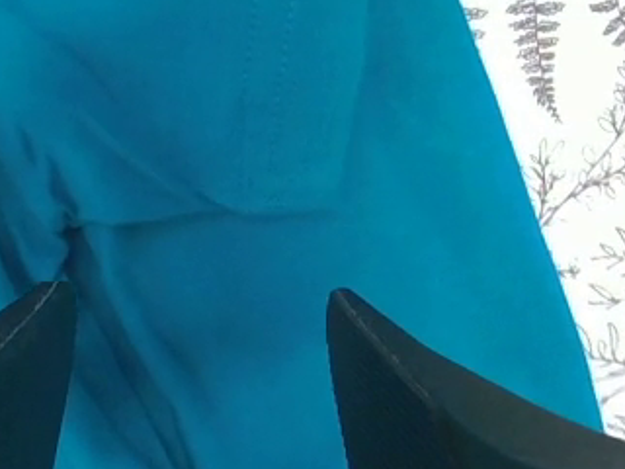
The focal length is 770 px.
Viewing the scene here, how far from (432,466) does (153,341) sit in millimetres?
114

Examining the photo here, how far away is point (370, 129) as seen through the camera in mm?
178

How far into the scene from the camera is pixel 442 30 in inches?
6.85

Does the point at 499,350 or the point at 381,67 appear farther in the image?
the point at 499,350

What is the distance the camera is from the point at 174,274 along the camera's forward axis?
18.1 cm

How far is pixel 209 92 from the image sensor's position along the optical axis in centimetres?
17.0

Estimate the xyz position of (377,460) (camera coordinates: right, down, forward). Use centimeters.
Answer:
(0.9, 3.0, 10.7)

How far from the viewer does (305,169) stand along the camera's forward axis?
0.178 metres

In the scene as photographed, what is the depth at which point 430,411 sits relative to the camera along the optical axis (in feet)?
0.288

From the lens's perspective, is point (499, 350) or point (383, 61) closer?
point (383, 61)

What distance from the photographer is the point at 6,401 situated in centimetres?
9.7

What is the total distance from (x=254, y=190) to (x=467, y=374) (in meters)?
0.086

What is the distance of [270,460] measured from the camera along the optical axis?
199 mm

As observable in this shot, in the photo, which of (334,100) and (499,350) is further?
(499,350)

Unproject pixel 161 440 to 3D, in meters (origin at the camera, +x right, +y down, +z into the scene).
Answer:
(-0.039, 0.053, 0.194)

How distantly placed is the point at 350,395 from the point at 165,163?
0.074 meters

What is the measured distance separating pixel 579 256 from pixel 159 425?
112 mm

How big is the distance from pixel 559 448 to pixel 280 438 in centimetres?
13.0

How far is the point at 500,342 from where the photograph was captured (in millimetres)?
198

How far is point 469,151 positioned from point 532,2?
0.116 ft

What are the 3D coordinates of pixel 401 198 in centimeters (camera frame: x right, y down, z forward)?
(2.0, -0.9, 18.3)
